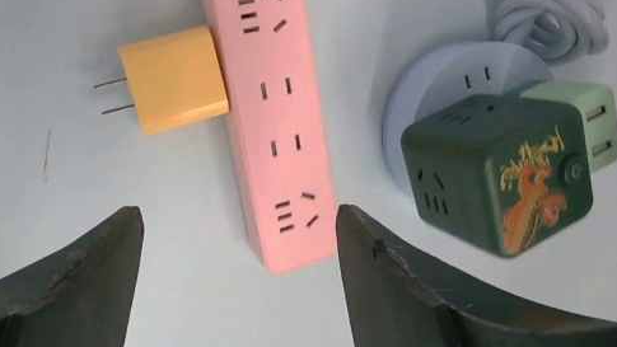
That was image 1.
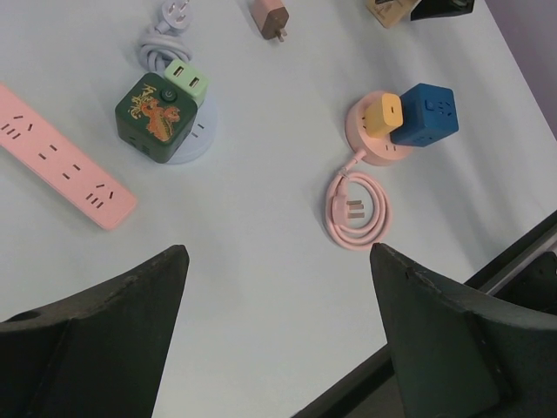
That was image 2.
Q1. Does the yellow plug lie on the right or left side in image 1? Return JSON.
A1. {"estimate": "left"}

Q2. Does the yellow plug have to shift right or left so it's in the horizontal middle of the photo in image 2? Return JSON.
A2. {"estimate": "left"}

